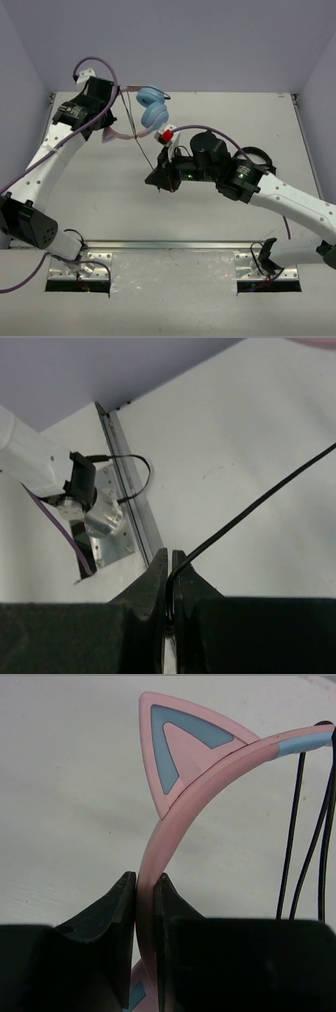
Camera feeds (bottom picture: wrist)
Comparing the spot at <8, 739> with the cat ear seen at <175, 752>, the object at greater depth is the spot at <8, 739>.
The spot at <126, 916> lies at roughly ten centimetres from the camera.
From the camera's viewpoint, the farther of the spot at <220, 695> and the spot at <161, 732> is the spot at <220, 695>.
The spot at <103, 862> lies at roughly forty-one centimetres from the camera.
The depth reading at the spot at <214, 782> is twelve centimetres.
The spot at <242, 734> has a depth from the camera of twelve centimetres.
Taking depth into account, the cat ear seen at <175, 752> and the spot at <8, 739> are thirty-eight centimetres apart.
